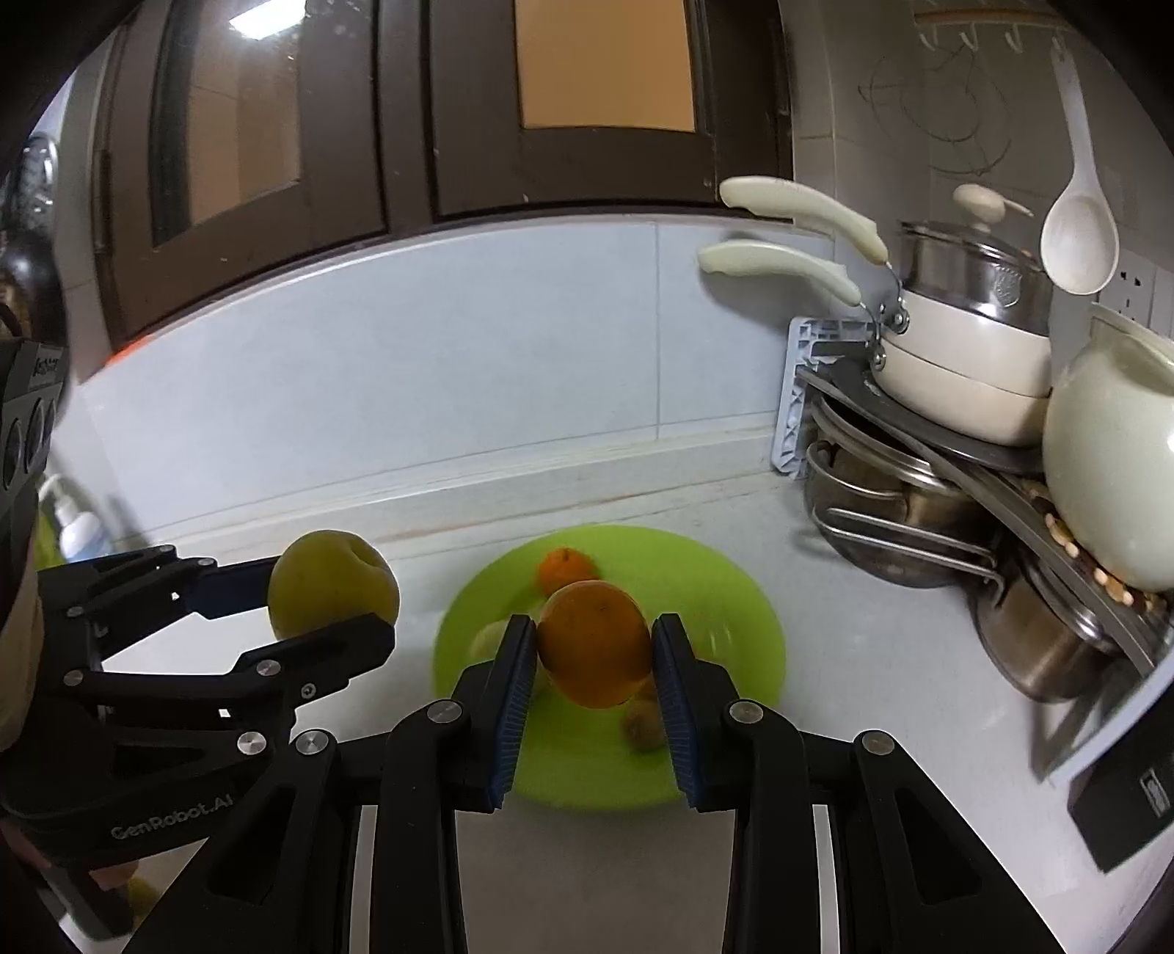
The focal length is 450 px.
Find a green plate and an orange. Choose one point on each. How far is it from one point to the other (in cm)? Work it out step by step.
Green plate: at (577, 759), depth ≈ 21.8 cm
Orange: at (593, 630), depth ≈ 11.2 cm
Gap in the image plane ≈ 10.6 cm
Depth gap = 21.8 - 11.2 = 10.6 cm
Total distance = √(gap in the image plane² + depth gap²) = √(10.6² + 10.6²) = 15.0 cm
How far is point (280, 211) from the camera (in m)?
0.27
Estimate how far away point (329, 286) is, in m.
0.27
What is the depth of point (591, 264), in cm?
31.6
